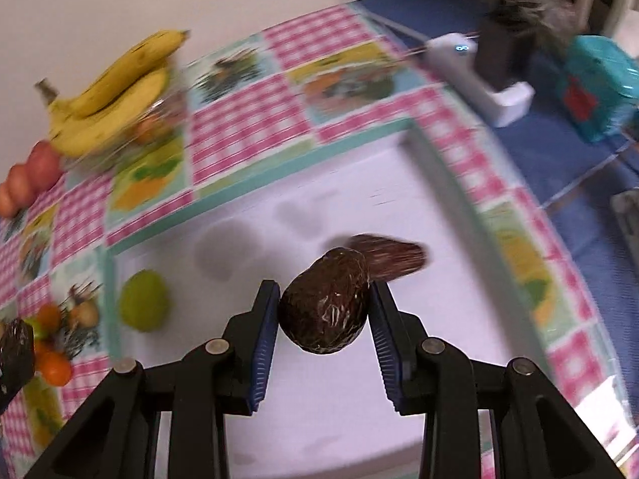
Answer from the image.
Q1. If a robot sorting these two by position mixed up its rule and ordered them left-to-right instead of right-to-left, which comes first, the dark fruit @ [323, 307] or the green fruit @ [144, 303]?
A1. The green fruit

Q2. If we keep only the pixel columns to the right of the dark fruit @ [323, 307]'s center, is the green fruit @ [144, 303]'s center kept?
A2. No

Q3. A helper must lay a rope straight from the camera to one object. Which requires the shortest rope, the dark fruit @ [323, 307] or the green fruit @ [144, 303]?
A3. The dark fruit

